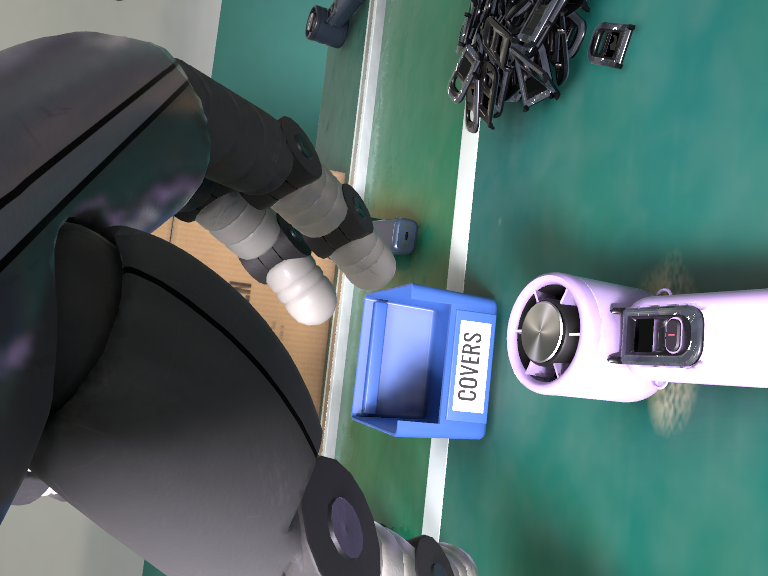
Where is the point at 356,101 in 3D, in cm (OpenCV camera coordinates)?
(-4.2, -28.3, 112.0)

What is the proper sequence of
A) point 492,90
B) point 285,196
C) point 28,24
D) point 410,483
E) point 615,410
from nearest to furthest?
point 285,196, point 615,410, point 492,90, point 410,483, point 28,24

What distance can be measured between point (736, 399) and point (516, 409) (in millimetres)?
199

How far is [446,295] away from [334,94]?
2.804ft

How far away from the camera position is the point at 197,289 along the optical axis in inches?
3.16

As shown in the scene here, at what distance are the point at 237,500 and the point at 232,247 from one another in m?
0.11

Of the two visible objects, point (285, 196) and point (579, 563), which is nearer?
point (285, 196)

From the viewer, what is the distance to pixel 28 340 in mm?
63

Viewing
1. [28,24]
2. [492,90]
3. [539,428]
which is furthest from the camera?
[28,24]

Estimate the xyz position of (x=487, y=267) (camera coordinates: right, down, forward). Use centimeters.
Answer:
(8.1, -1.6, 57.7)

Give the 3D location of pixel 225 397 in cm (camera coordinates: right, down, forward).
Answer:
(-1.7, 1.2, 7.9)

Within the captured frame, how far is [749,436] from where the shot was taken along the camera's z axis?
30.4cm

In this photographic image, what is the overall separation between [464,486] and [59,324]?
0.52m

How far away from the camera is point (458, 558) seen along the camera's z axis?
141 mm

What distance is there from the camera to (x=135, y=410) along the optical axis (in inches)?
2.92

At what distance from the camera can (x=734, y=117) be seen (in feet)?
1.11

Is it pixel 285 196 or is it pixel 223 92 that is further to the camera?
pixel 285 196

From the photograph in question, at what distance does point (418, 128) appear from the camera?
81.6 centimetres

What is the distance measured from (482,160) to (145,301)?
1.841ft

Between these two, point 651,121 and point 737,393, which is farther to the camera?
point 651,121

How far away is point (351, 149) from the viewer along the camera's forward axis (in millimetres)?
1108

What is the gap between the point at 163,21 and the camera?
92.80 inches

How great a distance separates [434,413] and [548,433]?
0.609 feet
